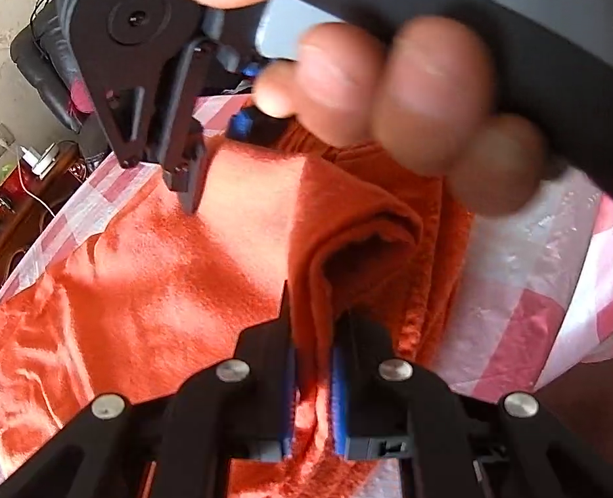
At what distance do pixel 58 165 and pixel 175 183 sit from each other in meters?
1.063

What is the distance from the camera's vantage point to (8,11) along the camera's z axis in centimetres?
102.3

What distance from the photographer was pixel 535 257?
12.1cm

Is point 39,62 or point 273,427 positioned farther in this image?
point 39,62

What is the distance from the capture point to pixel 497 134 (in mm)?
50

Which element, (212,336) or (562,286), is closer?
(562,286)

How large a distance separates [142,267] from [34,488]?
0.152 meters

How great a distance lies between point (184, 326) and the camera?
0.522 ft

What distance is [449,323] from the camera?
0.412ft

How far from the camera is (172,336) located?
0.159 meters

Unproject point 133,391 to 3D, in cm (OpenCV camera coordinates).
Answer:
(-7.3, 6.2, 15.5)

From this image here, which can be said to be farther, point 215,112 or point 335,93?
point 215,112

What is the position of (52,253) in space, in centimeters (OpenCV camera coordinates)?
(-29.6, 1.5, 41.2)

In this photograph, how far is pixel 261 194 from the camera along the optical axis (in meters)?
0.154

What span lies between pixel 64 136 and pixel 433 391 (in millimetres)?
1535

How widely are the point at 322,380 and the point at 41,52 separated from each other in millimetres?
1402

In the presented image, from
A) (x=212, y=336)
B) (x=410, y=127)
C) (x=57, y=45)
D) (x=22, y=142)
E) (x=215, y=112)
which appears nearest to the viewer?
(x=410, y=127)

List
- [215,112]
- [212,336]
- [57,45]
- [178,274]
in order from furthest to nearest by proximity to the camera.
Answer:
[57,45], [215,112], [178,274], [212,336]

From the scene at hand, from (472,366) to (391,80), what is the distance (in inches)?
3.61

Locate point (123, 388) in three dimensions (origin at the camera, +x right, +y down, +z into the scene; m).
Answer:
(-0.079, 0.063, 0.158)

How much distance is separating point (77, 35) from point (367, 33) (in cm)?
7.4

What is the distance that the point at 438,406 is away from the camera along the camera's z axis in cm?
6.7

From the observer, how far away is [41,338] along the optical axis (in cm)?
20.2
